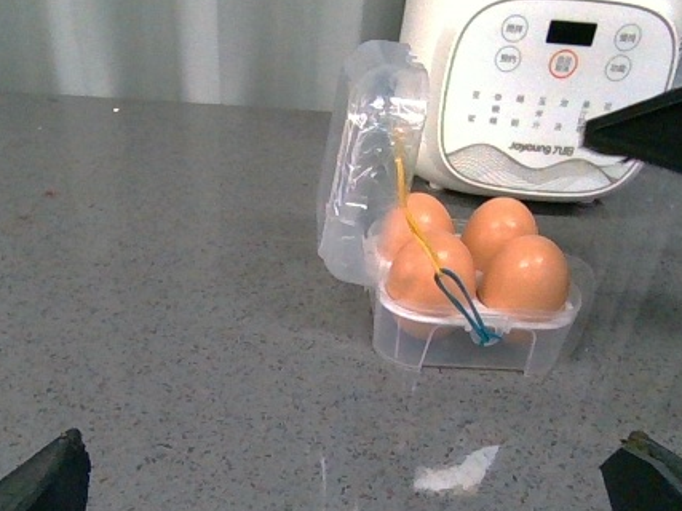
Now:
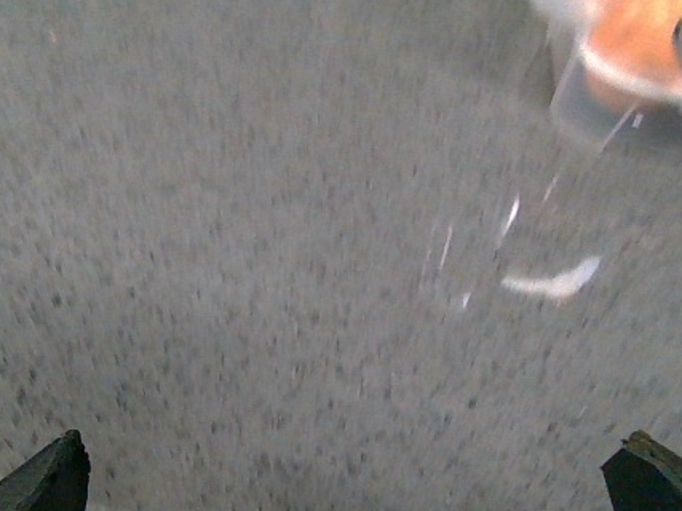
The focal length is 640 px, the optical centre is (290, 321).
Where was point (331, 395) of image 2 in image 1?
out of view
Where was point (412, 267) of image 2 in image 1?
[267, 504]
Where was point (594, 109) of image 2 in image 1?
[406, 340]
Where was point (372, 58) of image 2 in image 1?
[222, 326]
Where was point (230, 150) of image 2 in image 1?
[99, 427]
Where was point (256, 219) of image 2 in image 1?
[123, 486]
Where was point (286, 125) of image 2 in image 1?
[149, 396]
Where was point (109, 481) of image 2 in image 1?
out of view
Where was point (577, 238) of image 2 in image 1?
[408, 450]
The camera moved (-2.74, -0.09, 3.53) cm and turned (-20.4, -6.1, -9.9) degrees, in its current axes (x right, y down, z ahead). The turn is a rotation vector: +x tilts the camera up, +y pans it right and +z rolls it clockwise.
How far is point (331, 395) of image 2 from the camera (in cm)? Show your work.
Match in image 1: out of view, so can't triangulate
Depth ~ 18.2 cm
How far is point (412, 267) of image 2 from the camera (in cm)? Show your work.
Match in image 1: (267, 504)
Lens distortion: small
With the camera's turn undone = (267, 504) rotated by (20.4, 6.1, 9.9) degrees = (325, 272)
Parallax in x = 325 - 412 = -87 px
Pixels from centre = 325 - 290 = 35 px
Depth = (focal length * move right - pixels from centre * move ahead) / parallax = (640 * (-2.74) - 35 * 3.53) / (-87) = (-1753.6 - 123.55) / (-87) = -1877.15 / (-87) = 21.6 cm
